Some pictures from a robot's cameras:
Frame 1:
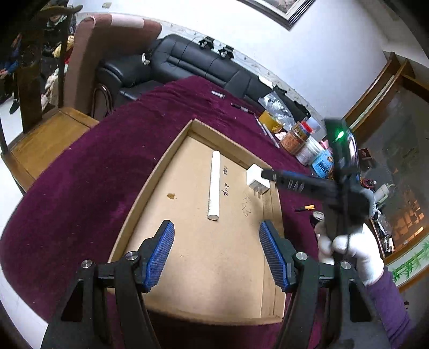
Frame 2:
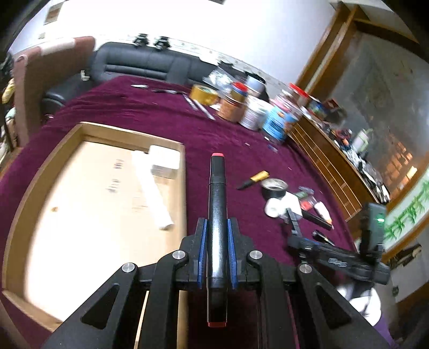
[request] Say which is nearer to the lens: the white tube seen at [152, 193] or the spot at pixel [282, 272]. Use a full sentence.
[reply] Of the white tube seen at [152, 193] and the spot at pixel [282, 272], the shallower in depth is the spot at pixel [282, 272].
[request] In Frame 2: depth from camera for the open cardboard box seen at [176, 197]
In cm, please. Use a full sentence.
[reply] The open cardboard box seen at [176, 197] appears at a camera distance of 21.2 centimetres.
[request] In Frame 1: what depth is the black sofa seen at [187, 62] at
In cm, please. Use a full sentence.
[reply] From where the picture was taken, the black sofa seen at [187, 62] is about 117.8 centimetres away.
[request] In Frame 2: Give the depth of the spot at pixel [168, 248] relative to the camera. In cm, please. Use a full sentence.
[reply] The camera is separated from the spot at pixel [168, 248] by 18.3 centimetres.
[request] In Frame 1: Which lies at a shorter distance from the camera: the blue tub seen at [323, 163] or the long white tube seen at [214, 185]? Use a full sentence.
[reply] Comparing the blue tub seen at [323, 163] and the long white tube seen at [214, 185], the smaller distance from the camera belongs to the long white tube.
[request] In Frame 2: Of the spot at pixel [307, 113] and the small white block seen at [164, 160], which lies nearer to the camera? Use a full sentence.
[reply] Between the spot at pixel [307, 113] and the small white block seen at [164, 160], the one more in the foreground is the small white block seen at [164, 160].
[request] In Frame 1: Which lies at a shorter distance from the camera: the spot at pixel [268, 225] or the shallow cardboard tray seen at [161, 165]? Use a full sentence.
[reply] The nearer to the camera, of the spot at pixel [268, 225] and the shallow cardboard tray seen at [161, 165], is the spot at pixel [268, 225].
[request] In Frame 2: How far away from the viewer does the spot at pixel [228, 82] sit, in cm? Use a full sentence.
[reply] Measured from the camera, the spot at pixel [228, 82] is 123.3 centimetres away.
